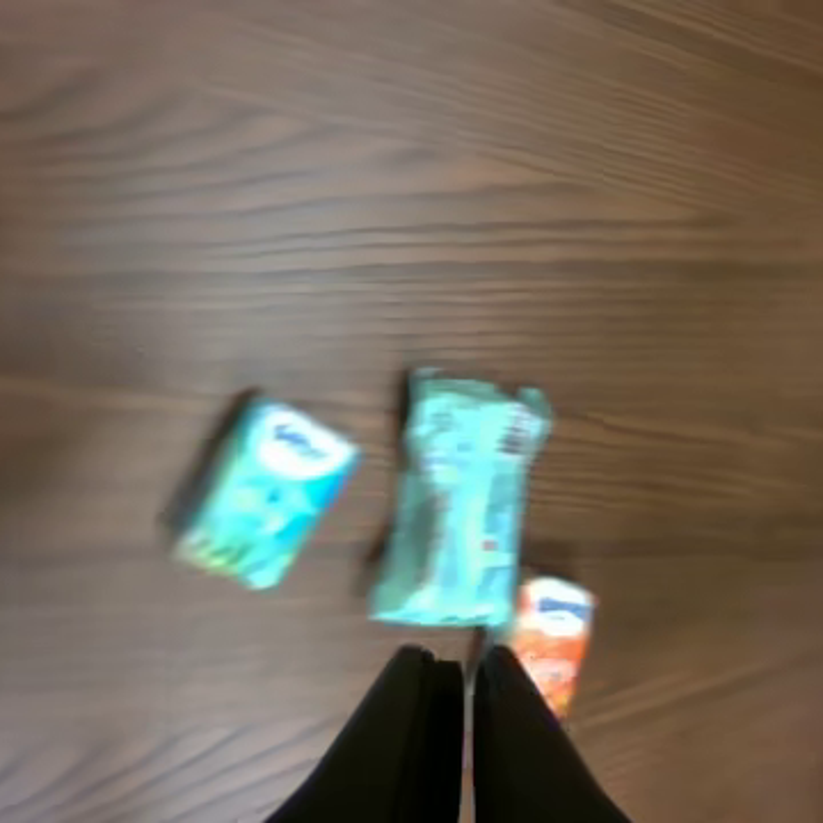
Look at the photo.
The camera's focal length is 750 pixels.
**Question:** Before the grasp: does the teal packet at [474, 426] fit within a 0.03 metres grip aperture?
a: Yes
b: No
**Answer:** b: No

**Question:** Let me know the length of the teal packet at [474, 426].
a: 0.078 metres
b: 0.116 metres
c: 0.173 metres
**Answer:** b: 0.116 metres

